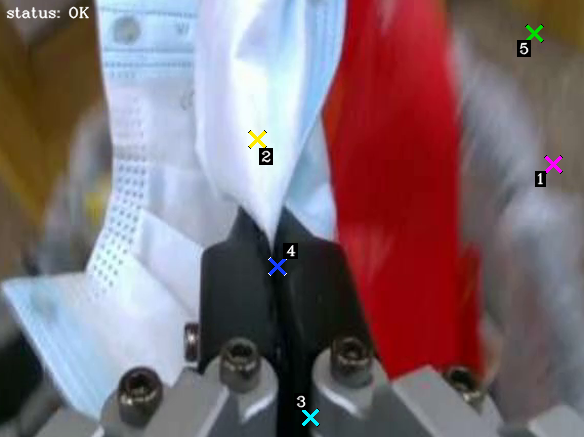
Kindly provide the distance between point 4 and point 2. 1.1 inches
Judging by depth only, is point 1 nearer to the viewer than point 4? no
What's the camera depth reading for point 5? 29.5 inches
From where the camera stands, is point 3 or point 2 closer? point 3
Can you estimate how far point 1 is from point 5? 7.1 inches
